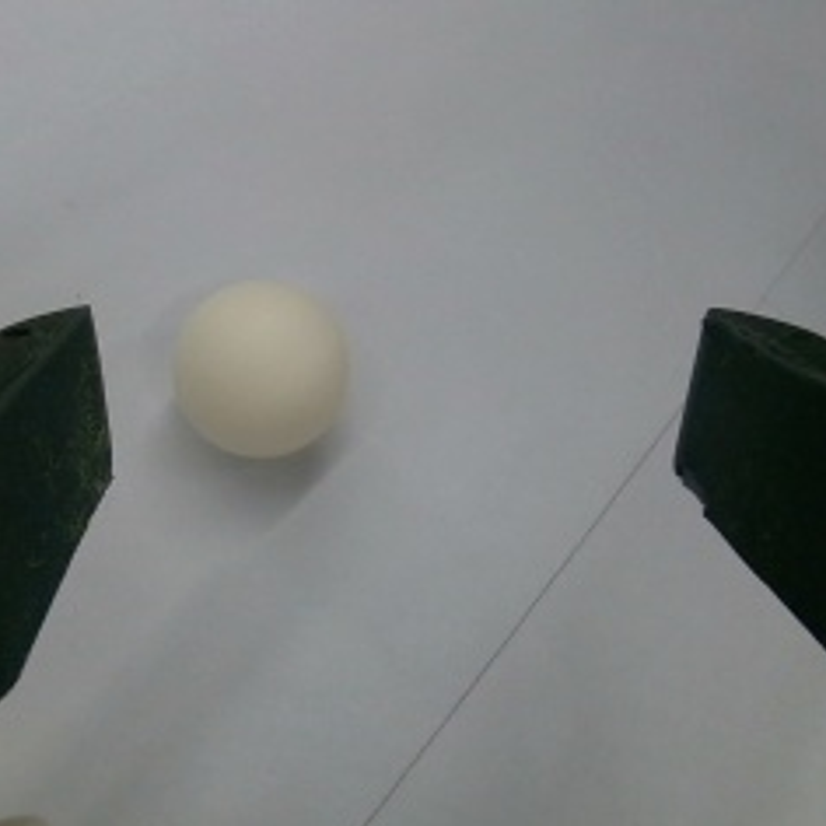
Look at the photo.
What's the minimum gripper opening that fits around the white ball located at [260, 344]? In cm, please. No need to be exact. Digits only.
4
